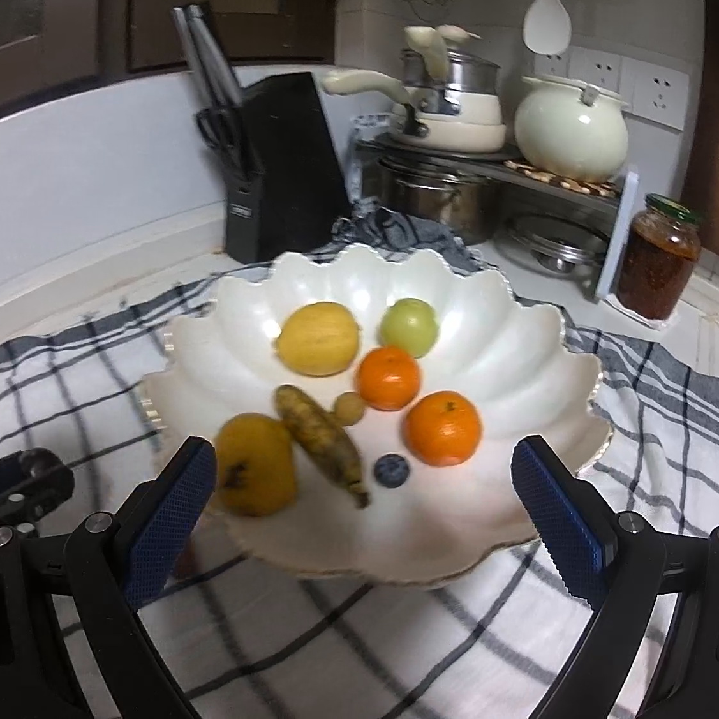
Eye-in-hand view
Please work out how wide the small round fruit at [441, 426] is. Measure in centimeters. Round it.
approximately 5 cm
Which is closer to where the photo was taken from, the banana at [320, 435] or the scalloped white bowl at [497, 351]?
the banana
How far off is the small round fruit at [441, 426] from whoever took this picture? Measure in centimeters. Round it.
approximately 22 cm
